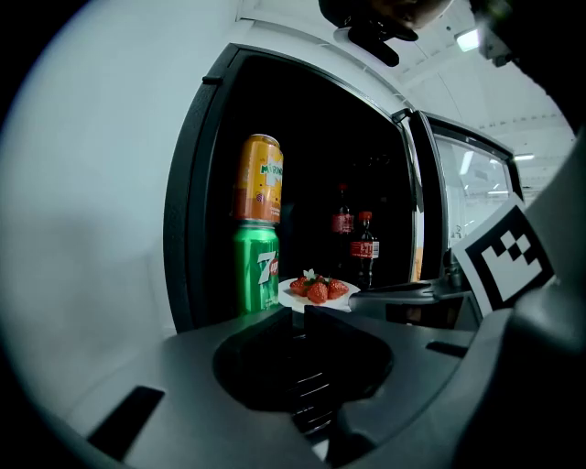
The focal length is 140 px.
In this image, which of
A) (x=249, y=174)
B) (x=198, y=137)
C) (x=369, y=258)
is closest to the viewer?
(x=198, y=137)

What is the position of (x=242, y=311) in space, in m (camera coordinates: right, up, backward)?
(-0.059, -0.085, -0.137)

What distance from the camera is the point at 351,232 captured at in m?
0.305

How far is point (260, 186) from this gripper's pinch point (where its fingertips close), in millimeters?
118

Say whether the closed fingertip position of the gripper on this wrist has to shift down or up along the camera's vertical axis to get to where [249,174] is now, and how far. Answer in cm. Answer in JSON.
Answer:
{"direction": "up", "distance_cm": 11.9}

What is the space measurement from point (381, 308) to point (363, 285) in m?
0.147

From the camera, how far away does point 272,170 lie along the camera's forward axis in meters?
0.146

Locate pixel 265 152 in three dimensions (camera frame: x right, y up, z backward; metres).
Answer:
(-0.033, 0.094, -0.141)

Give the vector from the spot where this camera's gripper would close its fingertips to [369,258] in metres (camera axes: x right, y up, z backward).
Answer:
(0.132, 0.010, -0.133)

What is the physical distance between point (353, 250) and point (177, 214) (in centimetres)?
26.9

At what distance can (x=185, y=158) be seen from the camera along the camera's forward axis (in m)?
0.081

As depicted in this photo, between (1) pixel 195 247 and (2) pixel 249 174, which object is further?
(2) pixel 249 174

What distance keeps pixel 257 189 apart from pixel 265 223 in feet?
0.122

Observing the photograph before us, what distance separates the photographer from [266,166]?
141 mm

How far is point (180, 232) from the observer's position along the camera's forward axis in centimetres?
8.4

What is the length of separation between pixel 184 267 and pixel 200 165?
79mm

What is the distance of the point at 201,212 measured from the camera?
0.092m

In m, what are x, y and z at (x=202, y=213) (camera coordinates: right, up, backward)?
(-0.069, 0.017, -0.092)

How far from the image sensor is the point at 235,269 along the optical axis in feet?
0.451

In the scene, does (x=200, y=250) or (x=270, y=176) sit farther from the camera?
(x=270, y=176)

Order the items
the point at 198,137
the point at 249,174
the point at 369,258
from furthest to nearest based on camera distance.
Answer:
the point at 369,258
the point at 249,174
the point at 198,137

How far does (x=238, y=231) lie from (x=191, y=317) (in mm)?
92

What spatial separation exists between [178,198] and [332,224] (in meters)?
0.300

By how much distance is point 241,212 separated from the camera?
0.448ft

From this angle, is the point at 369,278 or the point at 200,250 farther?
the point at 369,278

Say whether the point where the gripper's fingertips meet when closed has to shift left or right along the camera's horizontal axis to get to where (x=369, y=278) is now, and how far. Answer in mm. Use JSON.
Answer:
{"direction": "right", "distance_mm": 138}

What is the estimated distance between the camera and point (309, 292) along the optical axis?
0.199 metres
